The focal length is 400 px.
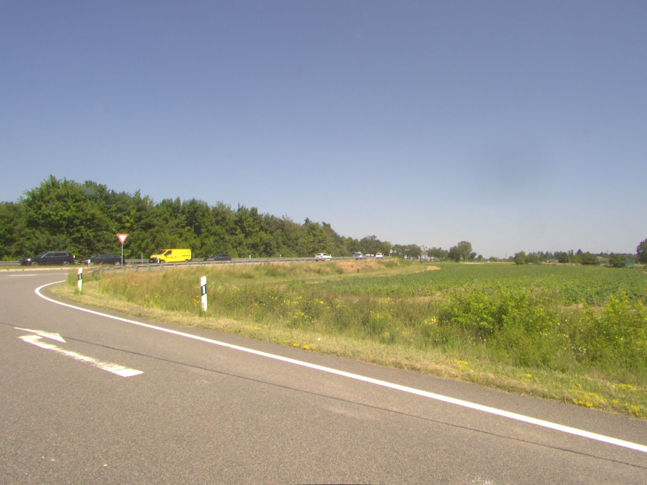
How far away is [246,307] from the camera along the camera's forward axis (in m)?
13.3

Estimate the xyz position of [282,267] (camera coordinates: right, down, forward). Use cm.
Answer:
(-556, 328, 5429)

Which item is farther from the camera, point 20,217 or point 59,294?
point 20,217

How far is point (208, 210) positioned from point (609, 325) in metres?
66.8

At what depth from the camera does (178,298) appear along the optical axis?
42.4ft

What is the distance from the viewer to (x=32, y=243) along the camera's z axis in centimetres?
4649

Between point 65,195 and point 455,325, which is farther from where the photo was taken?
point 65,195

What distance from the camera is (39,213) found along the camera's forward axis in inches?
1892

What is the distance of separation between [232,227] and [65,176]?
2708 centimetres

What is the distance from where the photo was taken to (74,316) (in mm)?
9918

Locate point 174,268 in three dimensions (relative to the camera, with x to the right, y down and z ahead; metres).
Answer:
(-13.23, 2.27, 35.59)

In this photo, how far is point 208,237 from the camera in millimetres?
66207

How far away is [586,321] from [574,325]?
2.32 feet

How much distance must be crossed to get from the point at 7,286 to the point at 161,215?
44.2 m

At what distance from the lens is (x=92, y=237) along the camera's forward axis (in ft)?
162

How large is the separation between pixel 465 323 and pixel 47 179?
54.3 meters

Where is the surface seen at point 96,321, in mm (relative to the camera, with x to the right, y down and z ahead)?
(-5214, 1747, 9281)

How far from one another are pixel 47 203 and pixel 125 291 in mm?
40434

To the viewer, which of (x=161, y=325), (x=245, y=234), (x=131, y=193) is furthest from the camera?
(x=245, y=234)

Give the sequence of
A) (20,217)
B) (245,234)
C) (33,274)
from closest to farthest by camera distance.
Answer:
1. (33,274)
2. (20,217)
3. (245,234)

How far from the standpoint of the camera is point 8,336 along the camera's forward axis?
7.38m

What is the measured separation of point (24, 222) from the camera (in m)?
47.7

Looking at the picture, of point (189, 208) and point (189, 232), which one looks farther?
point (189, 208)
